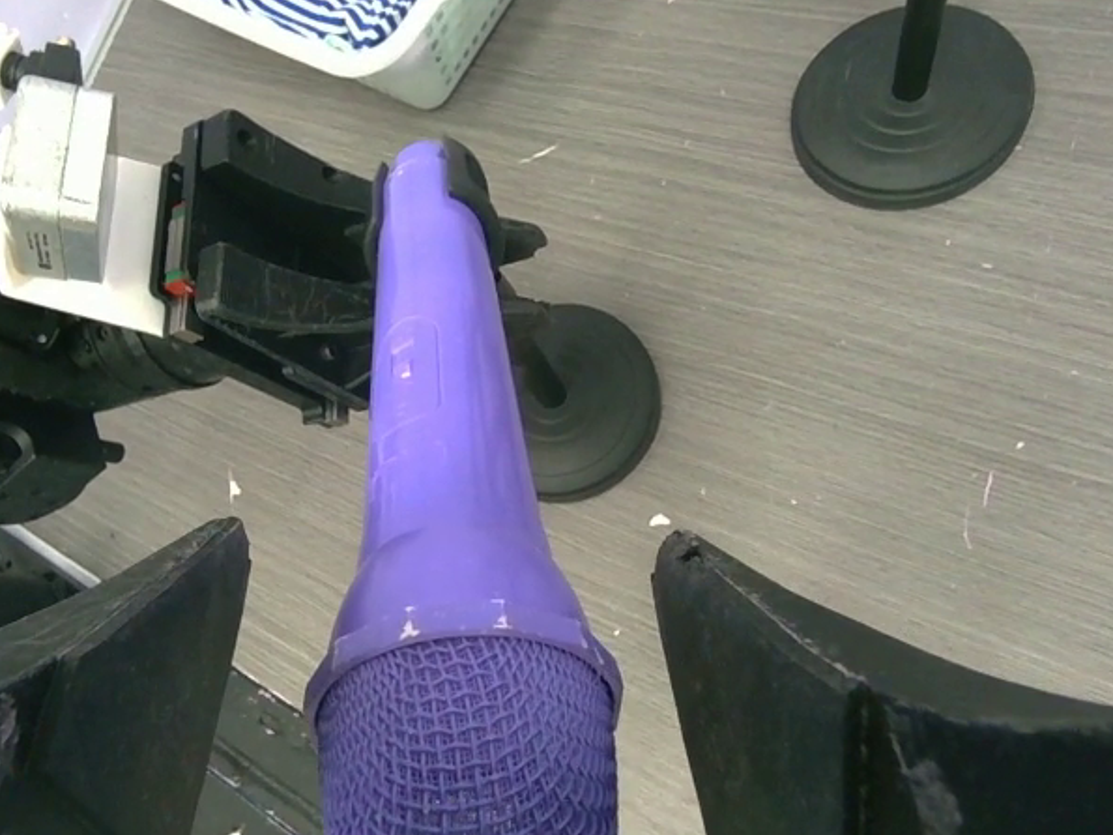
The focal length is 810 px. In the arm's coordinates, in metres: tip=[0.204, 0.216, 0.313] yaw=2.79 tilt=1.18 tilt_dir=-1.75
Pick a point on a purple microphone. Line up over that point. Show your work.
Purple microphone: at (464, 688)
Where the gripper would land: (447, 544)
Gap right in the picture ~ 0.018 m
Gap up in the picture ~ -0.025 m
Picture right, in the arm's axes = (cos(yaw), sin(yaw)) = (cos(2.79), sin(2.79)) = (-0.939, 0.344)
Picture up, in the arm's axes = (-sin(yaw), cos(yaw)) = (-0.344, -0.939)
Move = gap right * picture right + gap up * picture up = 0.018 * (-0.939, 0.344) + (-0.025) * (-0.344, -0.939) = (-0.008, 0.030) m
Goal = tip + move = (0.204, 0.216) + (-0.008, 0.030) = (0.196, 0.246) m
Length of the move = sqrt((-0.008)**2 + 0.030**2) = 0.031 m
Lined up to begin with (within 0.02 m)? 0.031 >= 0.02, so no
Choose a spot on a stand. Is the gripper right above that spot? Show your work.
Stand: at (917, 88)
Where the gripper would land: (447, 544)
Gap right in the picture ~ 0.141 m
Gap up in the picture ~ 0.254 m
Picture right, in the arm's axes = (cos(yaw), sin(yaw)) = (cos(2.79), sin(2.79)) = (-0.939, 0.344)
Picture up, in the arm's axes = (-sin(yaw), cos(yaw)) = (-0.344, -0.939)
Move = gap right * picture right + gap up * picture up = 0.141 * (-0.939, 0.344) + 0.254 * (-0.344, -0.939) = (-0.220, -0.190) m
Goal = tip + move = (0.204, 0.216) + (-0.220, -0.190) = (-0.016, 0.026) m
Length of the move = sqrt((-0.220)**2 + (-0.190)**2) = 0.291 m
Lined up (within 0.02 m)? 0.291 >= 0.02, so no
